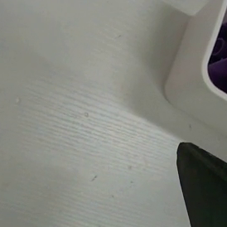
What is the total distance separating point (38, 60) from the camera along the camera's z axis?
0.727ft

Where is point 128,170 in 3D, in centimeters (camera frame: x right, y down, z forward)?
(1.1, 4.1, 23.7)

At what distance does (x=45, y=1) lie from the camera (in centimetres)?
23.0

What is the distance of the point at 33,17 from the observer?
0.225 m

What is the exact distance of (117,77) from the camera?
0.245 m

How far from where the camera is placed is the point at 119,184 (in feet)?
0.764

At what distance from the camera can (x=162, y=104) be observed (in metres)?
0.257

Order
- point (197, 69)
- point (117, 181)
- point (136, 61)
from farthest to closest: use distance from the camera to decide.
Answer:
point (136, 61) → point (117, 181) → point (197, 69)

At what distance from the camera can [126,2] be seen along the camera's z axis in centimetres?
25.8

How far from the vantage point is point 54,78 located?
224 millimetres

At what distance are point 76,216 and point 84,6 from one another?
152mm

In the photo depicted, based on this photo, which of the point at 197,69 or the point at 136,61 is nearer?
the point at 197,69

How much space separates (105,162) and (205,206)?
0.392 feet

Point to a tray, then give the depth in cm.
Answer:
[193,69], 21.2 cm

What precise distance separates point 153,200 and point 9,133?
0.115 m

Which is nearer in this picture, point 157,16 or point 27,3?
point 27,3

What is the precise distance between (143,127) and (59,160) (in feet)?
0.228

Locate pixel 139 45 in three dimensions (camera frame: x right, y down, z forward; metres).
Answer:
(0.020, -0.054, 0.257)
